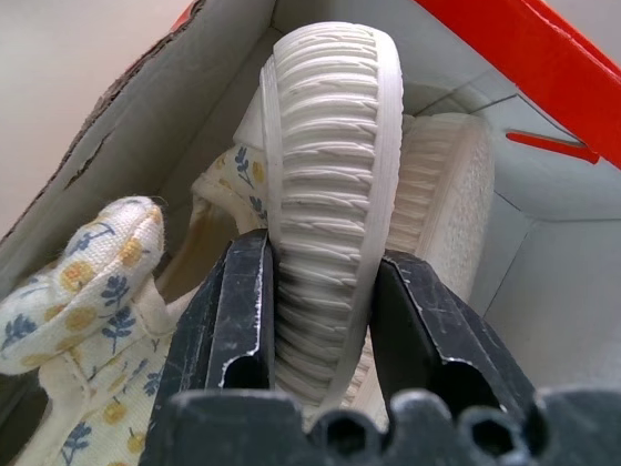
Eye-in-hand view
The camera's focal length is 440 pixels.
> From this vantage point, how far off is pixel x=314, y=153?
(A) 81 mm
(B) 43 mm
A
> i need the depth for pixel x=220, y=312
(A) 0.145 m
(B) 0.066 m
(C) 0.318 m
B
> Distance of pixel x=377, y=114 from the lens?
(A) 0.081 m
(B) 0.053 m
A
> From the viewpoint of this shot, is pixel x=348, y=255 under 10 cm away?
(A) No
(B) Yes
B
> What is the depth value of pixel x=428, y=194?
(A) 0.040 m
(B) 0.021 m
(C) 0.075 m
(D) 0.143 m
D
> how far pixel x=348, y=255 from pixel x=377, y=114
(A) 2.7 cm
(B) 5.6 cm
A
